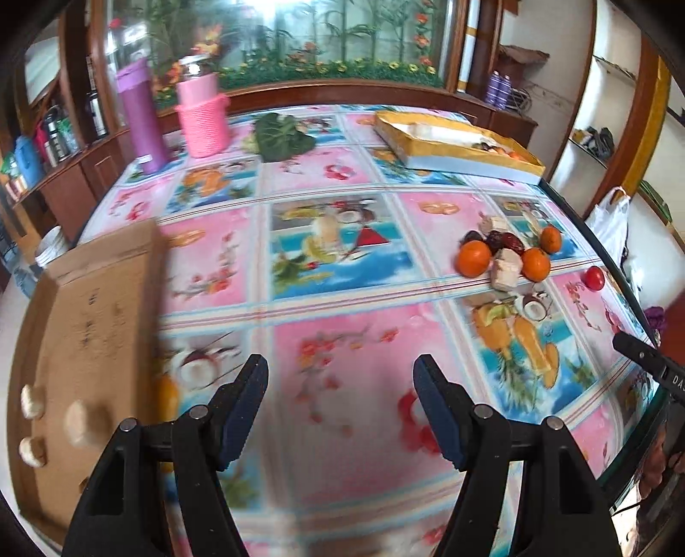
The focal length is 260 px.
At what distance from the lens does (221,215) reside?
26.0cm

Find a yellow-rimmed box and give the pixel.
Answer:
[456, 144]

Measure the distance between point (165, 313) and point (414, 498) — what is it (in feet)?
0.743

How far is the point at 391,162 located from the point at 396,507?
0.391 meters

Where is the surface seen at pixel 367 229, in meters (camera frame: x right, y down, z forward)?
(0.026, -0.057, 0.250)

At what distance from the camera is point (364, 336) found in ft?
0.597

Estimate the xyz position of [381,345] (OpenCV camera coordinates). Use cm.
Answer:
(2.8, 3.9, 17.8)

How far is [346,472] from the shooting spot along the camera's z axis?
12.5 centimetres

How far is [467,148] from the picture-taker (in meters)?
0.301

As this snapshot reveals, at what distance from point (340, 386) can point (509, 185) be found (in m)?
0.409

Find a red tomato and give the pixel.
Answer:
(594, 277)

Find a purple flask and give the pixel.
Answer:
(144, 116)

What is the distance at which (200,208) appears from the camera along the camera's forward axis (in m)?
0.270

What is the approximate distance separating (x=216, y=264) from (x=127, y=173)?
37.7 cm

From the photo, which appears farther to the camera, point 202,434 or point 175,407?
point 175,407

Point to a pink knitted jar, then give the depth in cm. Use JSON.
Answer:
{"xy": [204, 114], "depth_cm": 30.3}

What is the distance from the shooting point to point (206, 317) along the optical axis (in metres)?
0.186

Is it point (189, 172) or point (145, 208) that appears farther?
point (189, 172)

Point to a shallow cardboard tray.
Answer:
[99,300]

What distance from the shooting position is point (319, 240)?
9.43 inches

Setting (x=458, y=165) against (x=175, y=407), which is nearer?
(x=175, y=407)

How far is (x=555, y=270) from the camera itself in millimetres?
233
